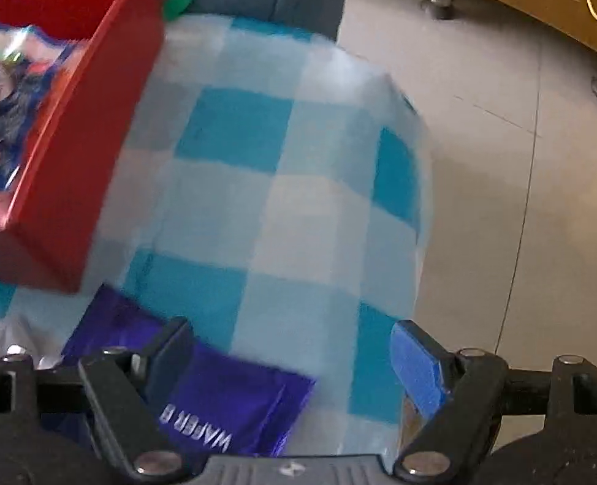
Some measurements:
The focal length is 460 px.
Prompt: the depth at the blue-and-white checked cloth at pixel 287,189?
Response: It's 225 mm away.

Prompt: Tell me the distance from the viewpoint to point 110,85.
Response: The camera is 198 mm from point 110,85.

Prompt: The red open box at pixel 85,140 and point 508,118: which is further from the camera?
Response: Looks like point 508,118.

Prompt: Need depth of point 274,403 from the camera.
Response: It's roughly 170 mm from the lens.

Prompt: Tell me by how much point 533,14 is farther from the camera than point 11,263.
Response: By about 413 mm.

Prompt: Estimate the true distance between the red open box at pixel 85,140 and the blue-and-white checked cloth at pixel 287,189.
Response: About 100 mm apart.

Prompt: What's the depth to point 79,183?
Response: About 181 mm.

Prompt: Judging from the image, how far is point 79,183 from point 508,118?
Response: I get 651 mm.

